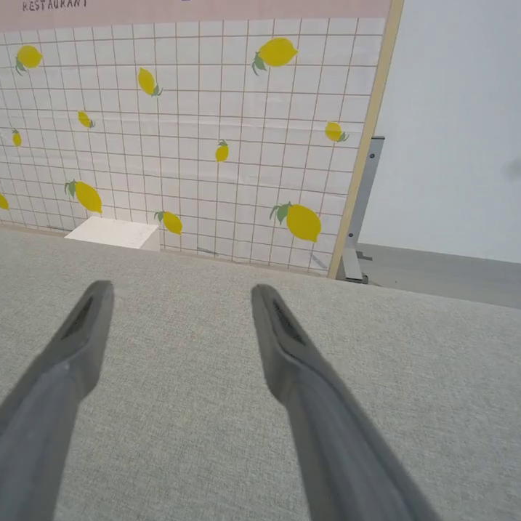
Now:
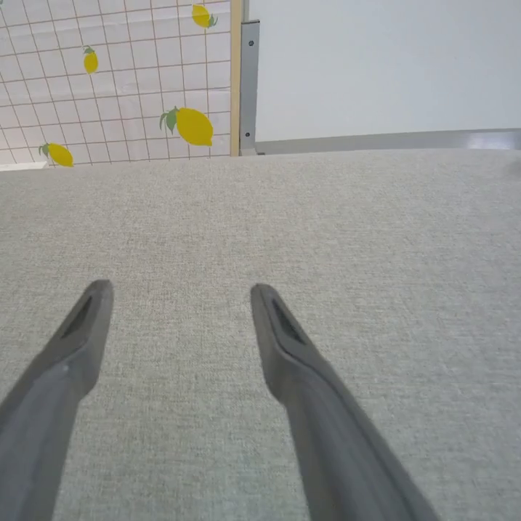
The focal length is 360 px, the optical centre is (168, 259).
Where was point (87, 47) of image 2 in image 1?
[222, 141]
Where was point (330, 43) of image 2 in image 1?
[453, 167]
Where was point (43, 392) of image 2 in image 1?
on the gripper
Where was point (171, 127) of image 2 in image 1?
[281, 219]
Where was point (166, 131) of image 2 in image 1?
[274, 221]
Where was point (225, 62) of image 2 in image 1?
[347, 172]
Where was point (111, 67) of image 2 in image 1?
[238, 160]
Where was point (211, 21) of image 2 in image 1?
[341, 137]
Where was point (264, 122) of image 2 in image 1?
[370, 225]
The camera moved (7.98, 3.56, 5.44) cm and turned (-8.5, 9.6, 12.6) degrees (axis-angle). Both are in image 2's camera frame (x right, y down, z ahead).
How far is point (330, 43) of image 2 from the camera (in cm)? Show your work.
In image 1: (453, 167)
Lens distortion: too large to triangulate
Depth ≈ 85.2 cm
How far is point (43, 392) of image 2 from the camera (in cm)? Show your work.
In image 1: it moves with the camera, so can't triangulate
Depth ≈ 7.1 cm
